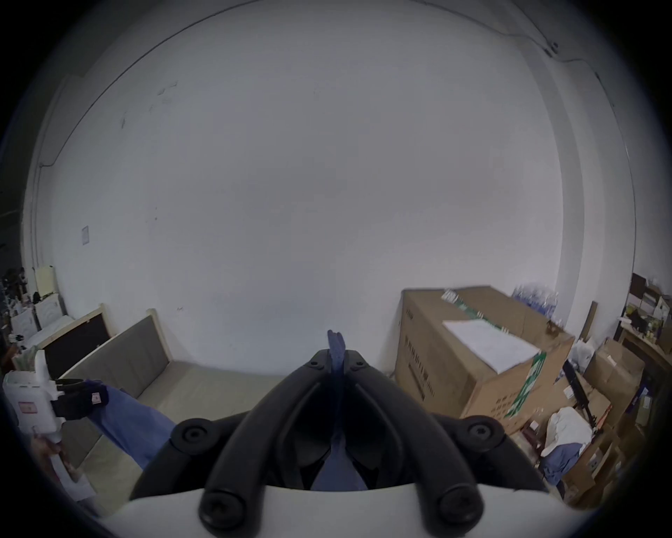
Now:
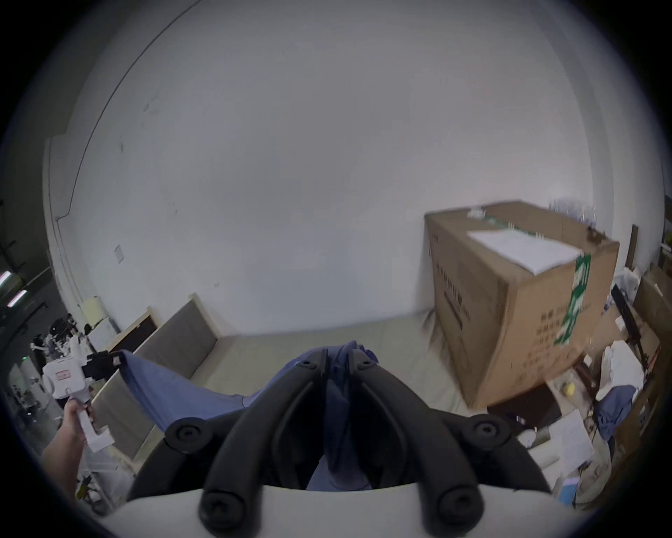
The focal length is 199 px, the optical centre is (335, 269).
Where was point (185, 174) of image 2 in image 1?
[176, 182]
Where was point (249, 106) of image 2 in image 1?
[263, 136]
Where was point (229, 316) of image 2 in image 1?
[186, 342]
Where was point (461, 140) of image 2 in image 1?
[451, 226]
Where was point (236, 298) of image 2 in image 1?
[198, 328]
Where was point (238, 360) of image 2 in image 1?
[191, 392]
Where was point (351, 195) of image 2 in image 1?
[339, 259]
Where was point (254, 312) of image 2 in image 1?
[215, 346]
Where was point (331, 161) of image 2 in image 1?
[329, 221]
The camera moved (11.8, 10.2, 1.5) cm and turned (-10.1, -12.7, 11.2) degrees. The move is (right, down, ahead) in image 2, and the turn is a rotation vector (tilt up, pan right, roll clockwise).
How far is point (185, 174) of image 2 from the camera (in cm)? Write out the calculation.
In image 1: (176, 182)
Lens distortion: too large to triangulate
Depth by eye ≈ 84.9 cm
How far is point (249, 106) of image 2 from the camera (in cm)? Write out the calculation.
In image 1: (263, 136)
Lens distortion: too large to triangulate
Depth by eye ≈ 68.3 cm
